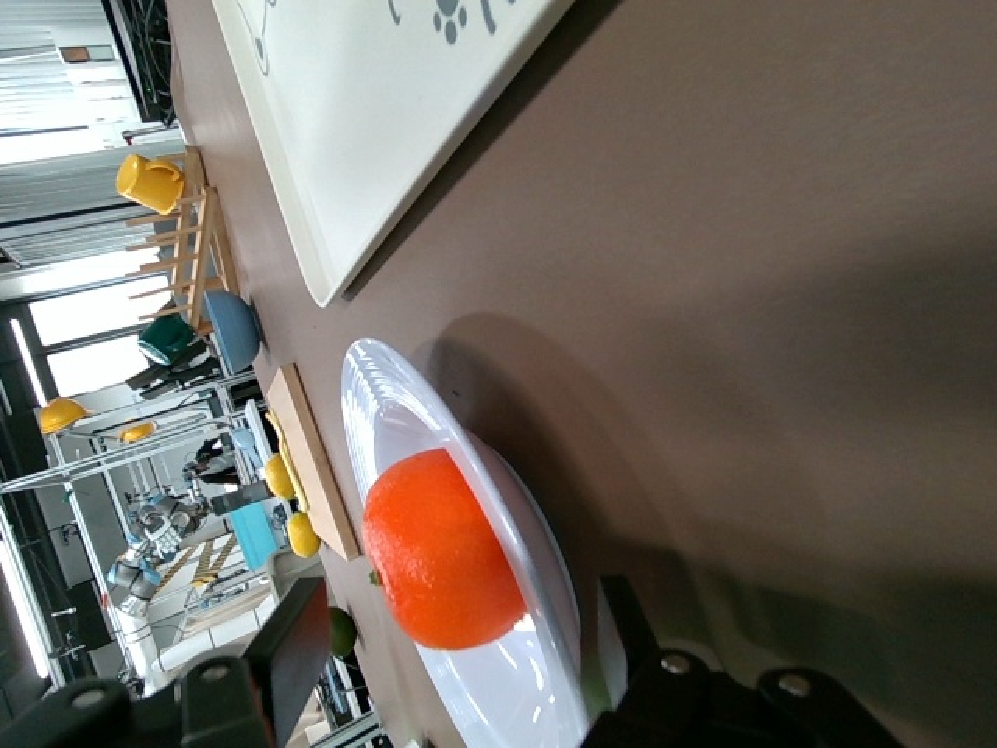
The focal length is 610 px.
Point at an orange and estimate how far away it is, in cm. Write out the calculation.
Location: (446, 550)
Edge pixels: (393, 466), (479, 646)
Span in the image = √((479 − 393)² + (646 − 466)²) = 199 px
Physical span ≈ 7.2 cm
Depth = focal length × physical span / span in the image = 610 × 7.2 / 199 = 22.1 cm
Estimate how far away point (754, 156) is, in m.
0.106
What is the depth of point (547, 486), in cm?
21.9
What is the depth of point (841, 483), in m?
0.111
